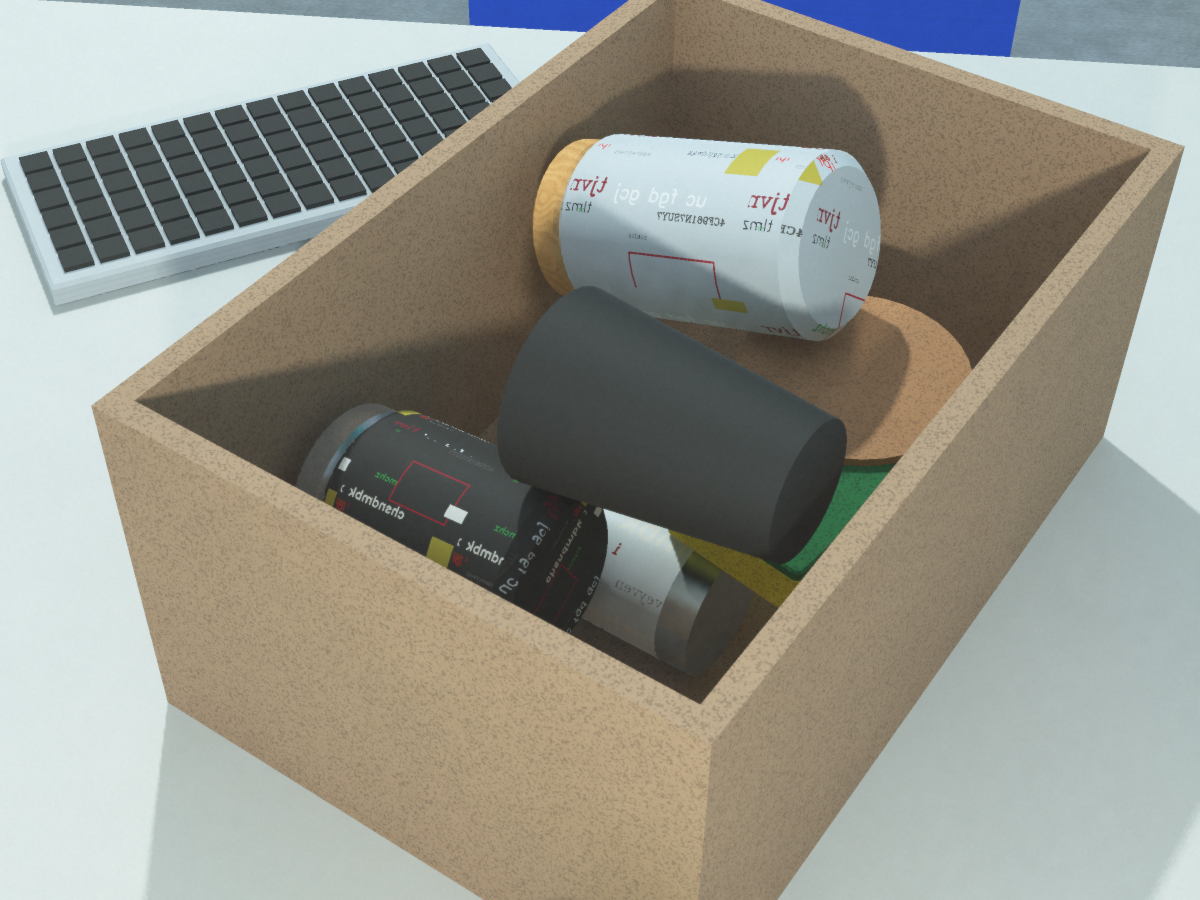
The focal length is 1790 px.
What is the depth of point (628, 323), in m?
0.648
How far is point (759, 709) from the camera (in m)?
0.559
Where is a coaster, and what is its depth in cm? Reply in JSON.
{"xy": [868, 375], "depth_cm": 75.4}
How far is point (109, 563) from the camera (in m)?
0.810
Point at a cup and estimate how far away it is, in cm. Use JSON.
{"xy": [666, 430], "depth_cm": 62.2}
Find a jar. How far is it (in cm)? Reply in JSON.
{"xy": [460, 508], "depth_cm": 68.6}
